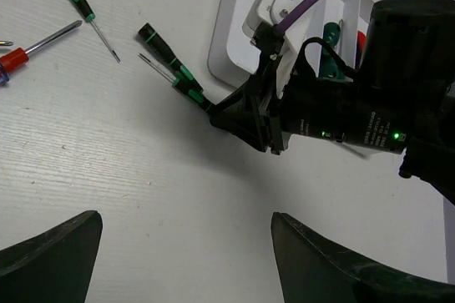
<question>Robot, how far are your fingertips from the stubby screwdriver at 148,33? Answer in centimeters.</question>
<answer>About 28.5 centimeters from the stubby screwdriver at 148,33.</answer>
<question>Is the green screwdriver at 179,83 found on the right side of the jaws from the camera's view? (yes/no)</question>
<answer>no</answer>
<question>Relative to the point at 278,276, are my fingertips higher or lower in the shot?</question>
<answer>In the shot, the fingertips appear higher than the point at 278,276.</answer>
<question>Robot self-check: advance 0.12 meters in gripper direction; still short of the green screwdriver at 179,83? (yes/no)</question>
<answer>yes</answer>
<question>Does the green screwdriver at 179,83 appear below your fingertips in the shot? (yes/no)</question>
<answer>No.</answer>
